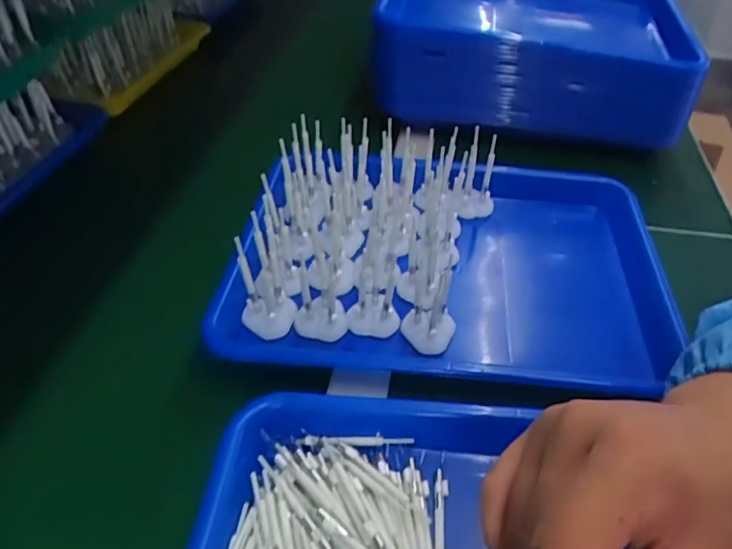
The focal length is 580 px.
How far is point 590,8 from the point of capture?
73.2 cm

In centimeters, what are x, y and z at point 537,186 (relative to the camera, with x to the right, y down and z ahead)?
(16.1, -8.3, 53.4)

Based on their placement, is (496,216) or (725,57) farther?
(725,57)

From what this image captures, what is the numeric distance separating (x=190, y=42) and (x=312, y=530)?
0.62m

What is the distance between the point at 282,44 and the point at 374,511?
35.40 inches

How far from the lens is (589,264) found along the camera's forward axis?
0.49 metres

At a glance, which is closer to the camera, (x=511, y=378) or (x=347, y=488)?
(x=347, y=488)

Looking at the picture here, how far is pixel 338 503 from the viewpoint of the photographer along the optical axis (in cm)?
31.1

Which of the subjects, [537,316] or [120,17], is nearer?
[537,316]

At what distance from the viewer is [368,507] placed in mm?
310

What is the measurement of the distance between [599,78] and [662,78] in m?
0.07

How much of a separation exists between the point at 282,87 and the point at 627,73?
2.189 feet

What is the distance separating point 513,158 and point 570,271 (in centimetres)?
17.7

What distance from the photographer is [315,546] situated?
0.30 meters

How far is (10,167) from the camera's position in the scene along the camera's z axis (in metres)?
0.53

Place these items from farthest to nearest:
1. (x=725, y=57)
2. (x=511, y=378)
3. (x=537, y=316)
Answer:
(x=725, y=57), (x=537, y=316), (x=511, y=378)

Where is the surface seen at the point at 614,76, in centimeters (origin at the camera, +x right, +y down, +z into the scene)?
(24.5, -19.5, 55.4)

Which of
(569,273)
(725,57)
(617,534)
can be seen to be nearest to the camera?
(617,534)

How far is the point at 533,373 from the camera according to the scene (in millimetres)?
363

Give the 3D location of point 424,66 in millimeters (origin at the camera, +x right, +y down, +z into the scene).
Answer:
(59, -208, 576)

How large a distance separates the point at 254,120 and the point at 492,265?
2.216 feet

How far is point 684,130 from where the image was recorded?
0.59 m

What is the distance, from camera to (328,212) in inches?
18.38
